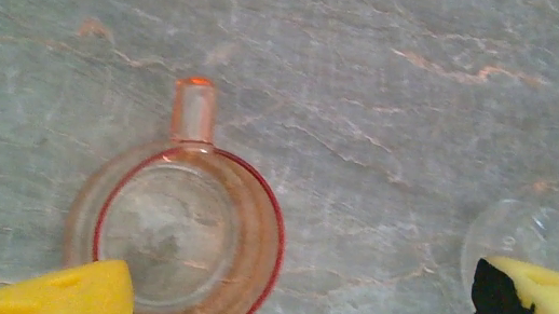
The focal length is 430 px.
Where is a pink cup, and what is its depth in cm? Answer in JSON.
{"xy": [178, 241], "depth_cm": 24.5}
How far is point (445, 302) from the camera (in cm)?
31.2
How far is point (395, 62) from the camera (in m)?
0.340
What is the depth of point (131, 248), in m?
0.234
